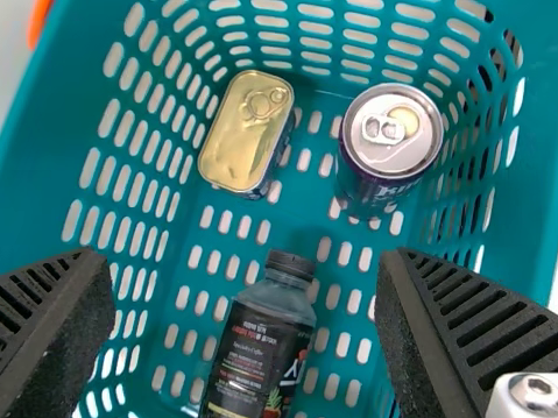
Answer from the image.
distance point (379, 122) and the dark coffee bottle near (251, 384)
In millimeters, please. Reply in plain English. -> approx 197 millimetres
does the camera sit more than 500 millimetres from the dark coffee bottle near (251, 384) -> no
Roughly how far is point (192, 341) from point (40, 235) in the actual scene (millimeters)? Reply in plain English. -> My estimate is 187 millimetres.
